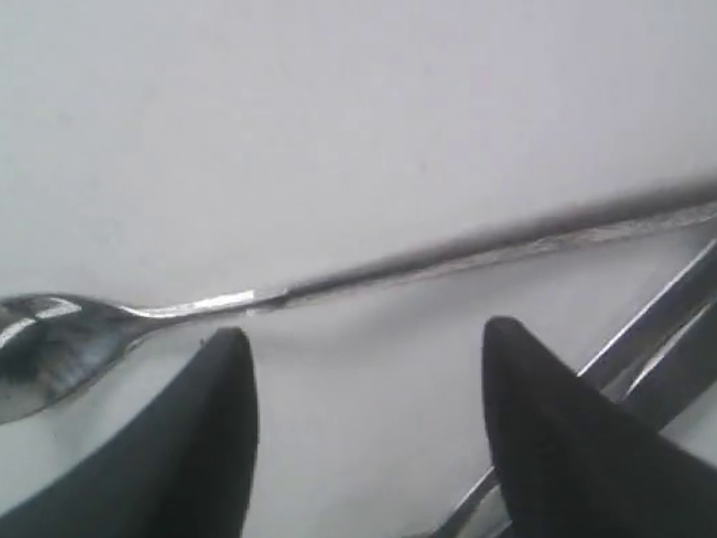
[request] Tell me how far into the scene the steel spoon at <332, 279> sits, measured from the camera.
[reply] About 17.0 centimeters
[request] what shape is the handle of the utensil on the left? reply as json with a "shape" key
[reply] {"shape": "long and thin"}
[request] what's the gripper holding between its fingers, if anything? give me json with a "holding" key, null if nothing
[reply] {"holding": null}
[request] What is the depth value of the spot at pixel <50, 229>?
[reply] About 16.7 centimeters
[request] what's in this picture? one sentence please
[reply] a shiny metal spoon and some other metal utensils lie on a white surface, with two dark gripper fingers in front at the bottom.
